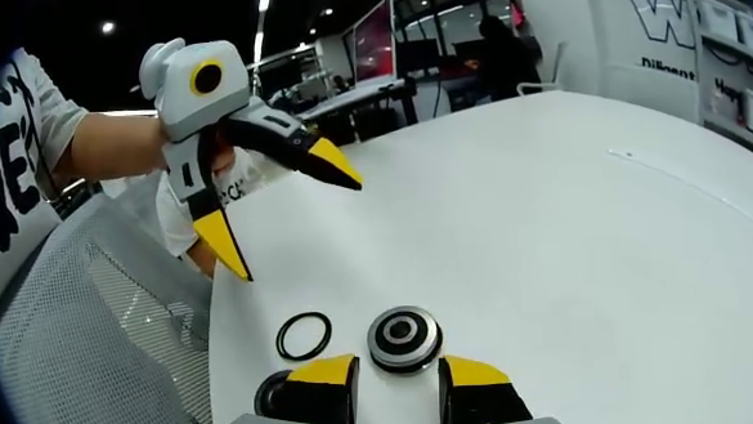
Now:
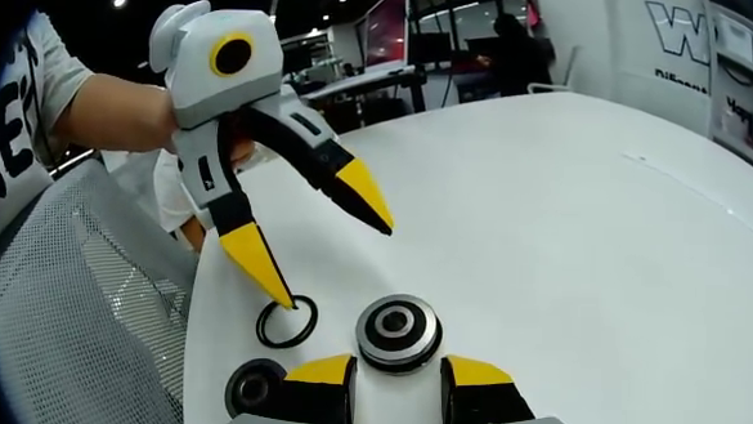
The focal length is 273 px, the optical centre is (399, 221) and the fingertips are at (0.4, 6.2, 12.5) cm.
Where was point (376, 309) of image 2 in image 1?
[384, 320]
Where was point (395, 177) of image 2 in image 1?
[389, 190]
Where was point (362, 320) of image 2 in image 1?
[372, 330]
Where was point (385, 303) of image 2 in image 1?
[392, 314]
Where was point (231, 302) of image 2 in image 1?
[249, 320]
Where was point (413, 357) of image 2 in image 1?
[417, 359]
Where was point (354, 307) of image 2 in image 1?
[364, 320]
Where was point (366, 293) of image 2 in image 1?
[372, 305]
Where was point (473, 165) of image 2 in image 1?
[466, 176]
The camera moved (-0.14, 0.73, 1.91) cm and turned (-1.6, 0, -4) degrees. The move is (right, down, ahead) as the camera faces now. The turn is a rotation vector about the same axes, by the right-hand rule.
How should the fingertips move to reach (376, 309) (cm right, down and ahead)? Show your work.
In image 1: (384, 320)
Lens distortion: small
Without the rotation = (384, 320) rotated by (1.6, 0, 4) degrees = (378, 310)
Disparity in x = 378 - 376 = 2 px, too small to triangulate
Depth by eye ≈ 13.8 cm
Right of the camera ≈ -1.2 cm
Down from the camera ≈ 4.6 cm
Offset = (right, down, depth) - fingertips = (-1.2, 4.6, 13.8) - (0.4, 6.2, 12.5) = (-1.6, -1.6, 1.3) cm
If I closed now, would that point be between the fingertips? maybe
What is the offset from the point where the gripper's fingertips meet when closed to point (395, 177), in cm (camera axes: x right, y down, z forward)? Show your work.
In image 1: (389, 190)
Lens distortion: small
Without the rotation = (389, 190) rotated by (1.6, 0, 4) degrees = (391, 182)
Disparity in y = 182 - 177 = 5 px, too small to triangulate
Depth by eye ≈ 31.9 cm
Right of the camera = (x - centre x) · depth / focal length = (395 - 399) · 31.9 / 273 = -0.5 cm
Down from the camera = (y - centre y) · depth / focal length = (177 - 221) · 31.9 / 273 = -5.1 cm
Offset = (right, down, depth) - fingertips = (-0.5, -5.1, 31.9) - (0.4, 6.2, 12.5) = (-0.9, -11.3, 19.4) cm
If I closed now, would that point be between the fingertips? no
